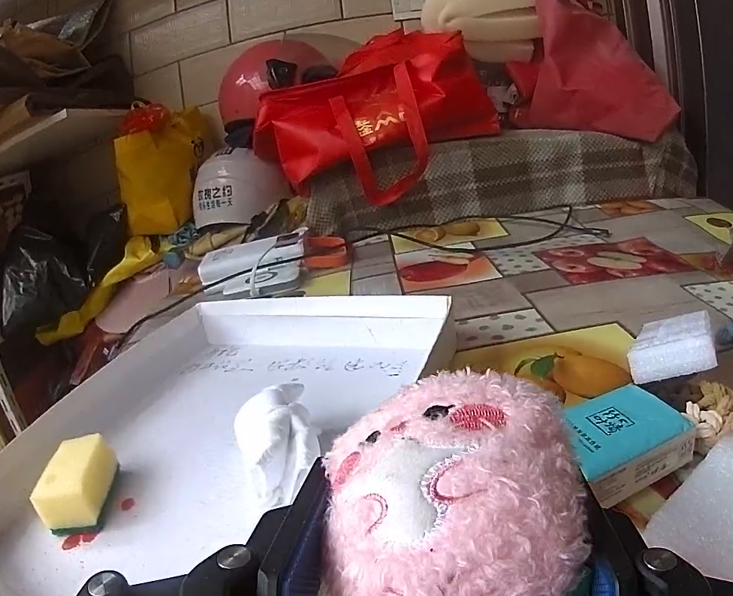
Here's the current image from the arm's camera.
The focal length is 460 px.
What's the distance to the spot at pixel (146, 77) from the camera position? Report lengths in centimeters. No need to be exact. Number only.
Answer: 100
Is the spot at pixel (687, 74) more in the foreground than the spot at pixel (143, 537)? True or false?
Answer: False.
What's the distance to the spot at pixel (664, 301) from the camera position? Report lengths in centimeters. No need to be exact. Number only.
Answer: 35
